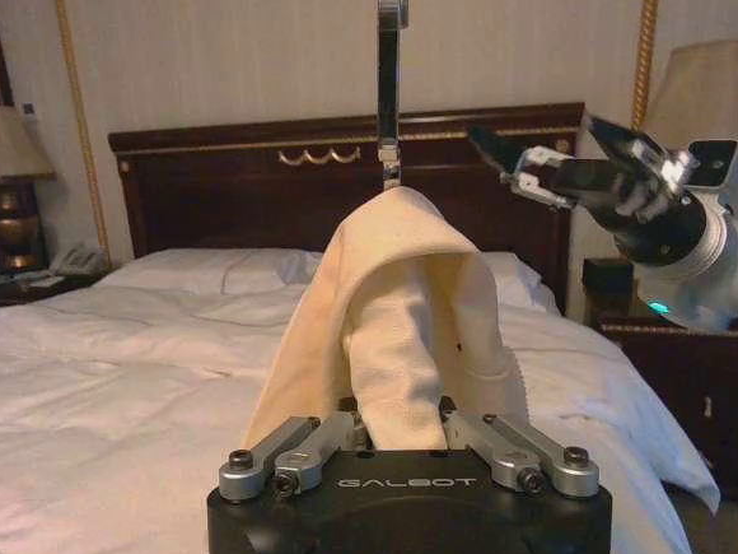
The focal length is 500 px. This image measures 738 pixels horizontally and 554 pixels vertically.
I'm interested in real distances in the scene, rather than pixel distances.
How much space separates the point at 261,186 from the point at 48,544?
165.4cm

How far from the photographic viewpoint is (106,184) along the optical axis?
2.36 m

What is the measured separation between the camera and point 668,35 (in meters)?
1.67

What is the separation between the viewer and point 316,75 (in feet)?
6.54

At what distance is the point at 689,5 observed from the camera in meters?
1.64

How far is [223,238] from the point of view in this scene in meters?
2.22

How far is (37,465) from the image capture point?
788 millimetres

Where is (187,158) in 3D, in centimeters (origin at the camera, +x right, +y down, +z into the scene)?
(-77.9, -50.8, 215.7)

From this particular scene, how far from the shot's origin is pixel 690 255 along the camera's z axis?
40.6 centimetres

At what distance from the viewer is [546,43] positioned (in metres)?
1.77

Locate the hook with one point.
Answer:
(391, 69)

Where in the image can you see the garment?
[395,325]

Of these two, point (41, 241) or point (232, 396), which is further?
point (41, 241)

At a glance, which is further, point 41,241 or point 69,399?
point 41,241

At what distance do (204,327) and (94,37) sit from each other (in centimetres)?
171.3

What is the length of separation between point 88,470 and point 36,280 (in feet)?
5.45

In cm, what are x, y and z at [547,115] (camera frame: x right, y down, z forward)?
(62.3, -56.3, 176.3)

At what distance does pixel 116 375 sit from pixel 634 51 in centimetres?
185.3

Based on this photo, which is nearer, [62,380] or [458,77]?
[62,380]
